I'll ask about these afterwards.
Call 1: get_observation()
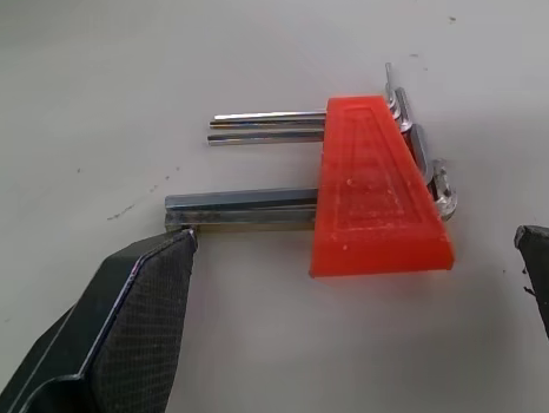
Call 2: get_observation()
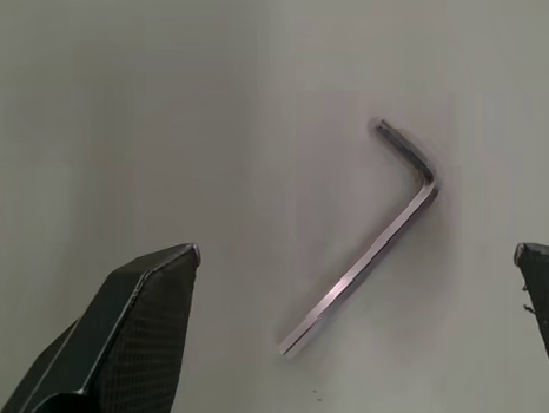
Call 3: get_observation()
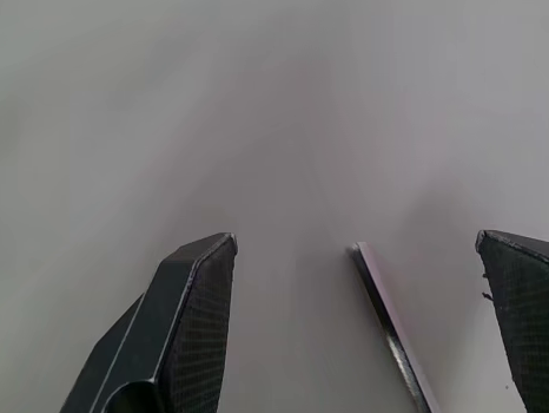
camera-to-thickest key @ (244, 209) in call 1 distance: 0.11 m
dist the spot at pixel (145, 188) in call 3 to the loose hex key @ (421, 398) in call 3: 0.09 m
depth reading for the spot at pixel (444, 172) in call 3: 0.13 m
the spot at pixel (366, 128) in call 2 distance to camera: 0.14 m
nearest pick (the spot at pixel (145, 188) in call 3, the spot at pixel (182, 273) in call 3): the spot at pixel (182, 273) in call 3
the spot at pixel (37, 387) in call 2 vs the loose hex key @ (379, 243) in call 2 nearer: the spot at pixel (37, 387) in call 2
